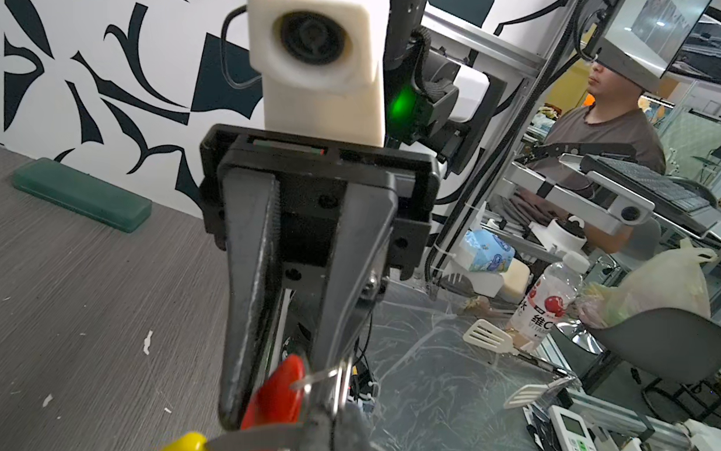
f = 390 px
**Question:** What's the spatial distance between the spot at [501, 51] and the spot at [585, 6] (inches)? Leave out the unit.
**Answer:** 7.1

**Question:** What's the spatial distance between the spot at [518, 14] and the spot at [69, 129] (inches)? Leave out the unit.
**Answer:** 32.3

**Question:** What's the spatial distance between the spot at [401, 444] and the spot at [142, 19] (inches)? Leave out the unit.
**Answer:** 28.2

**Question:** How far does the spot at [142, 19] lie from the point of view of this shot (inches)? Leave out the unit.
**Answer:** 24.0

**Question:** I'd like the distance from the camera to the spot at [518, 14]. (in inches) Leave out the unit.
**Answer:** 25.5

